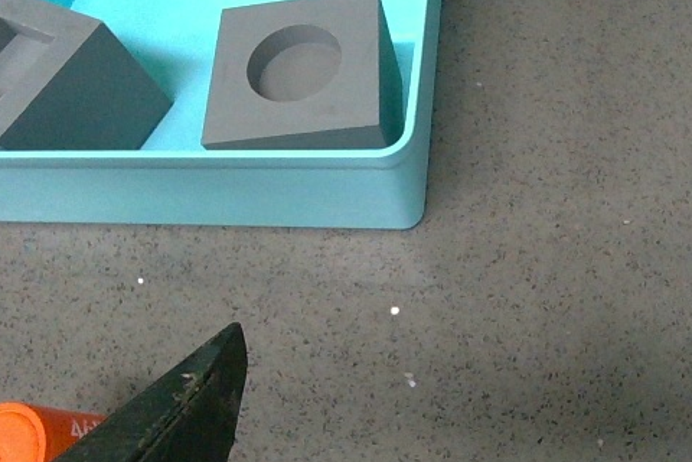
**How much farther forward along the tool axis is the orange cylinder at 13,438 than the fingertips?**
Looks like 7.7 centimeters.

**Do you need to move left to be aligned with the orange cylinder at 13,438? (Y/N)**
Y.

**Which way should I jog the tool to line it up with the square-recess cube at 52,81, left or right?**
The square-recess cube at 52,81? left.

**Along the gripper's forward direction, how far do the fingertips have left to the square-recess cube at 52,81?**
23.0 centimeters ahead.

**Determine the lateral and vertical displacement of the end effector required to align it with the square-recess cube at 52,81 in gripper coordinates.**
Move 21.3 centimeters left and 2.6 centimeters down.

